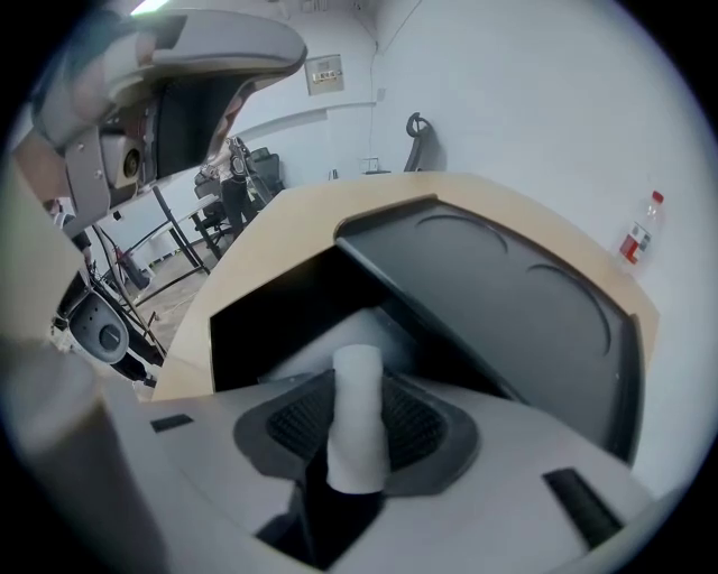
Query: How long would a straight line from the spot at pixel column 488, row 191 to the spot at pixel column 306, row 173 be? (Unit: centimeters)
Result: 257.2
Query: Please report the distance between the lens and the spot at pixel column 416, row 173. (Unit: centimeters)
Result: 69.8
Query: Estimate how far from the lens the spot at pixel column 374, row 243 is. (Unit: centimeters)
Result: 13.7
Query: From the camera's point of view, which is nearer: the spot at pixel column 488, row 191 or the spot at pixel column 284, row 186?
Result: spot at pixel column 488, row 191
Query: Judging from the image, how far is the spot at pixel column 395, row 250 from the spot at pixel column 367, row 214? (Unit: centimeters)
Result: 5.0
